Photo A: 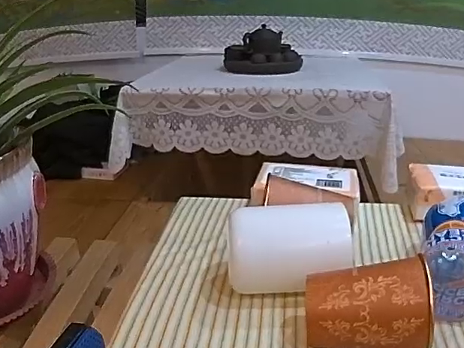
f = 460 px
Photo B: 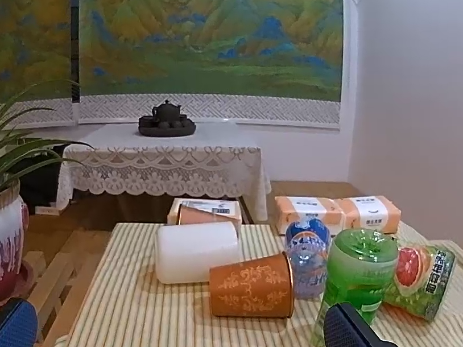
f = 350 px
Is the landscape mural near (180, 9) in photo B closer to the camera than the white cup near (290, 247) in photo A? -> no
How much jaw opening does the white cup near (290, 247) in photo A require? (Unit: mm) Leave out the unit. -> 95
